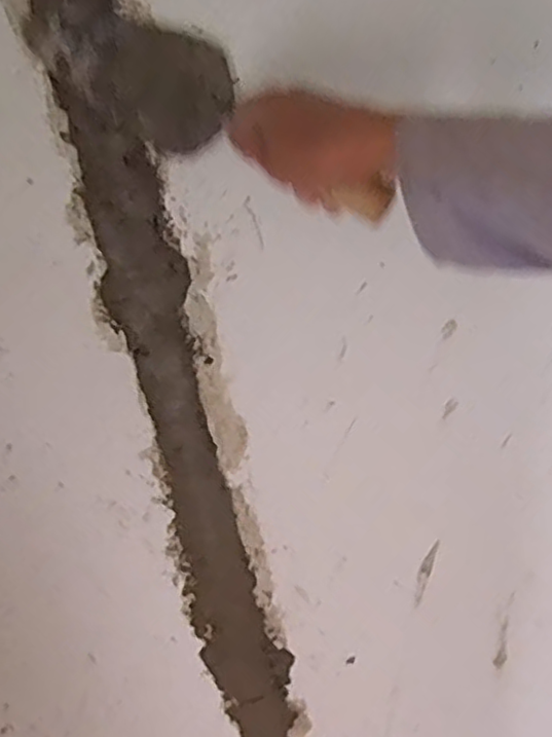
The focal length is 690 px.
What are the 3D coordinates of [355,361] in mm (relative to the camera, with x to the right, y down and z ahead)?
(76, -7, 658)

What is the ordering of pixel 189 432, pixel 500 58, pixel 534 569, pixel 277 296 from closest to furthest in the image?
pixel 500 58 < pixel 277 296 < pixel 189 432 < pixel 534 569

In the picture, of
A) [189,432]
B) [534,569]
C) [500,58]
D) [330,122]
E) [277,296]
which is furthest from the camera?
[534,569]

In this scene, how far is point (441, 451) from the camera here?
70.8cm

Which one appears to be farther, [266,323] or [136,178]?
[266,323]

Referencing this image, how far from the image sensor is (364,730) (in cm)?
93.1

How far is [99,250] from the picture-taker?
0.61m

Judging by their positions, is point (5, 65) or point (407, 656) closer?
point (5, 65)

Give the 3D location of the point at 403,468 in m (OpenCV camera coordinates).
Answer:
(0.133, 0.104, 0.714)

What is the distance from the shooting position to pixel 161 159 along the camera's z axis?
0.57 m

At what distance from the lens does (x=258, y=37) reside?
523 mm

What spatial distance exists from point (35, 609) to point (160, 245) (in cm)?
47.3

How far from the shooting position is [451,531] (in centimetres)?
75.8

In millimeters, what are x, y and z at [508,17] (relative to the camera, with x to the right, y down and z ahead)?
(176, -264, 518)

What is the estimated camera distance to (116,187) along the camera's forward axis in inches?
22.89

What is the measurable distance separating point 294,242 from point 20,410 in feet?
1.03

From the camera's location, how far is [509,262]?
0.43 m

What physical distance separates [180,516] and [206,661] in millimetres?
226

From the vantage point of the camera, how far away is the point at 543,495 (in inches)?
29.20

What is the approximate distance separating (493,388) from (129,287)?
0.36m

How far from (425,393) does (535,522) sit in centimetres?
22.2

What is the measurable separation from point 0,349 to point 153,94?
0.27m
